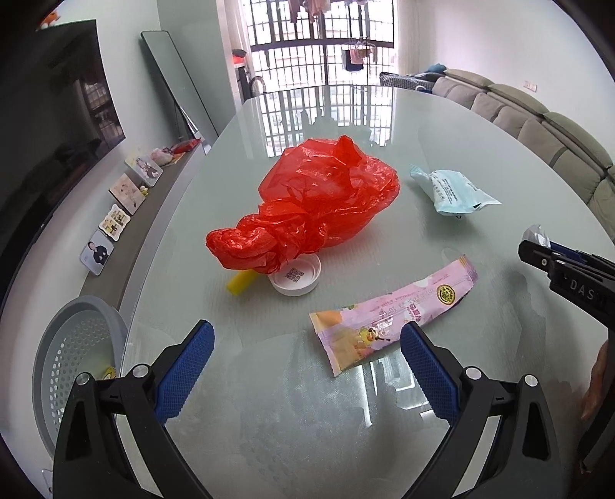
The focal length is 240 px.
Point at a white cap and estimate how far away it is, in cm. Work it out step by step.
Location: (295, 275)
Endpoints: (277, 290), (321, 264)
Apparent size = √((321 - 277)² + (290 - 264)²) = 51 px
Real size ≈ 3.8 cm
Distance = focal length · real size / apparent size = 240 · 3.8 / 51 = 17.9 cm
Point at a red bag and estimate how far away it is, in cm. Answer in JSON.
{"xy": [311, 207], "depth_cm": 16.2}
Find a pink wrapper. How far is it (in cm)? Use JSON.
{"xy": [396, 313], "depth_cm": 13.5}
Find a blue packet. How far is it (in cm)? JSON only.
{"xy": [450, 190], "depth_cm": 19.7}
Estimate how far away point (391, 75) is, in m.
2.143
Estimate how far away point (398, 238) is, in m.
0.206
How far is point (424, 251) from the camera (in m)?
0.193
